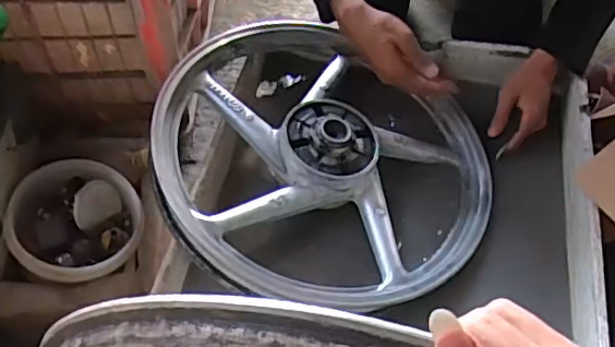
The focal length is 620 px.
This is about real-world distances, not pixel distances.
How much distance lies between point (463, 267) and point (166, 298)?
18.88 inches

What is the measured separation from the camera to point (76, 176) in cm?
74.8

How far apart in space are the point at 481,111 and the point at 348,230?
10.13 inches

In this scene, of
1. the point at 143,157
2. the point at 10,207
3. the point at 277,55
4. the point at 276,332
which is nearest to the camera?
the point at 276,332

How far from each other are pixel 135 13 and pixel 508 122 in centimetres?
51.2

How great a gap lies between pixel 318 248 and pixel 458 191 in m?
0.199

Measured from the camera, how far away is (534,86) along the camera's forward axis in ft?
2.769

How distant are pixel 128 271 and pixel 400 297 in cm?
31.6

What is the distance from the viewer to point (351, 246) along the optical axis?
2.659 ft

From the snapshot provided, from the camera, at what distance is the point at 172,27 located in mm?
838

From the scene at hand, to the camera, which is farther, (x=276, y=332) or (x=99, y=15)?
(x=99, y=15)

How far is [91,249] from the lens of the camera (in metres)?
0.715

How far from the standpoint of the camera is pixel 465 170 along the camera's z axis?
839mm

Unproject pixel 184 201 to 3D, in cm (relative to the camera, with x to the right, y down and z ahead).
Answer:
(-14.3, 3.2, 72.4)

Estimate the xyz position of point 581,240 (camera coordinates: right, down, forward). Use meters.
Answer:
(0.319, 0.078, 0.723)

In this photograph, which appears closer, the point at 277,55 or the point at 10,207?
the point at 10,207

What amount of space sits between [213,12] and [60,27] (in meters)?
0.429

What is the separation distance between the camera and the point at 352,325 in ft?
0.951

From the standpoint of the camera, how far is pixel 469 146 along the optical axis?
86.1 cm

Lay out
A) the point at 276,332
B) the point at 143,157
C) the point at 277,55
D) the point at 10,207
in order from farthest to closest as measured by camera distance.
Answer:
the point at 277,55 → the point at 143,157 → the point at 10,207 → the point at 276,332

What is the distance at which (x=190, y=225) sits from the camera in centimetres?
70.2

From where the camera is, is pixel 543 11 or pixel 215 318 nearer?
pixel 215 318

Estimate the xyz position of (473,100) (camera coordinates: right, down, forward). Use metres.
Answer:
(0.236, -0.103, 0.880)
